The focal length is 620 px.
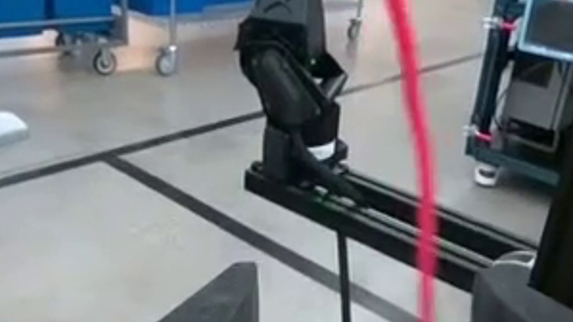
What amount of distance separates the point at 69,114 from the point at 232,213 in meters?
1.16

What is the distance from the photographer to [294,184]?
52.4 cm

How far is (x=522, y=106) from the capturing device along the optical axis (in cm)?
231.3

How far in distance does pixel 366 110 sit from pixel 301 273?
4.865ft

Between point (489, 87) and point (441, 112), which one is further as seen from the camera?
point (441, 112)

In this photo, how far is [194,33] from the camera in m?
4.41

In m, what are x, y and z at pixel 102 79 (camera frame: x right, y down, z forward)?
(-0.957, -0.422, 3.295)

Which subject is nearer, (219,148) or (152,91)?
(219,148)

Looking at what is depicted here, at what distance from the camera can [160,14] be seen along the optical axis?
340.1 cm

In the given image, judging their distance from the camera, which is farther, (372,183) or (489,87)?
(489,87)

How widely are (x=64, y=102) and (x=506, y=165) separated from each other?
1990 millimetres

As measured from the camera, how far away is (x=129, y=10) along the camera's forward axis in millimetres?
3412

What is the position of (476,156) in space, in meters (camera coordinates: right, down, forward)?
(0.739, -0.018, 2.390)

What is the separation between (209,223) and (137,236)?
0.760 ft

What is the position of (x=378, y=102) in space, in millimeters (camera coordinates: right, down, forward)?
(480, -301, 3229)

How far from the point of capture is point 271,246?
188.8cm

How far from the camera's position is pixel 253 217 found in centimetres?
204.6

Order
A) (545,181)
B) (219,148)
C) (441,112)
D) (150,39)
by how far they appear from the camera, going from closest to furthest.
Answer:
(545,181), (219,148), (441,112), (150,39)

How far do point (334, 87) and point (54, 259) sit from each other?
1.45 m

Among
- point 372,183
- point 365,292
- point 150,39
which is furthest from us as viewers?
point 150,39

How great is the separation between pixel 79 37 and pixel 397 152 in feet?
6.12

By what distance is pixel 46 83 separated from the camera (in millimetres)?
3191

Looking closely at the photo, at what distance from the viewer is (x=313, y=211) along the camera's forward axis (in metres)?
0.51
